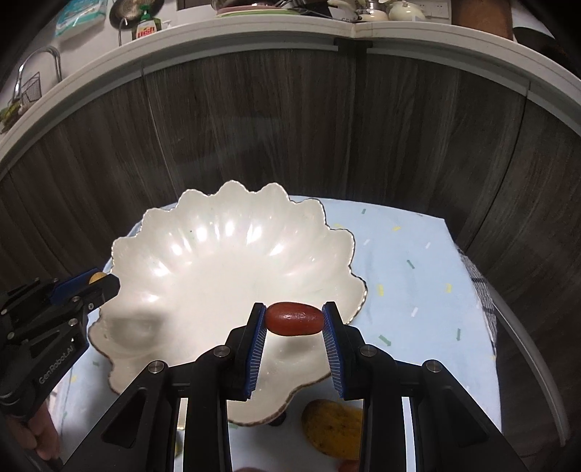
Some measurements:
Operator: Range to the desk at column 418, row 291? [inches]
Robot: 9.3in
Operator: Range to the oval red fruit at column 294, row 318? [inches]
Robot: 4.2in
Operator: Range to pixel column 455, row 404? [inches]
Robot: 1.7in
